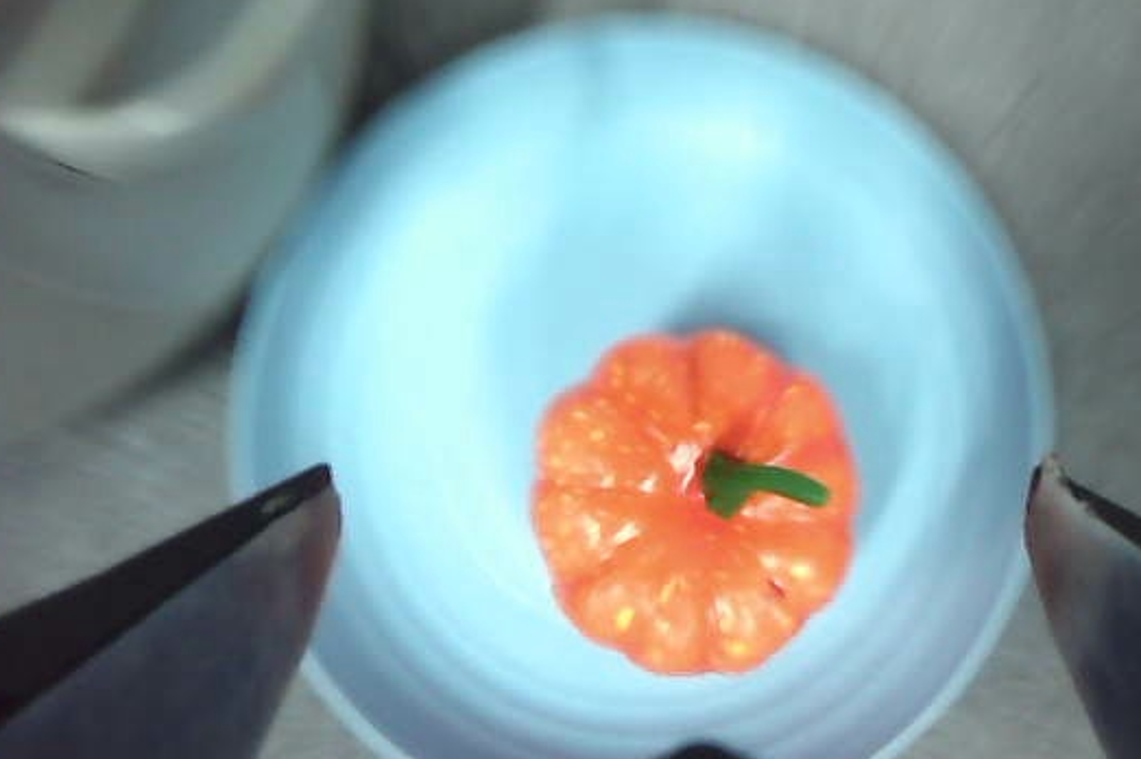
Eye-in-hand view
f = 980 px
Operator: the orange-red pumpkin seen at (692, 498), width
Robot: Somewhere near 7cm.
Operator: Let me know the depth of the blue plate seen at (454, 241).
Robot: About 28cm.
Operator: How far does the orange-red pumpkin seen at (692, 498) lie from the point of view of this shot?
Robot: Looks like 21cm.
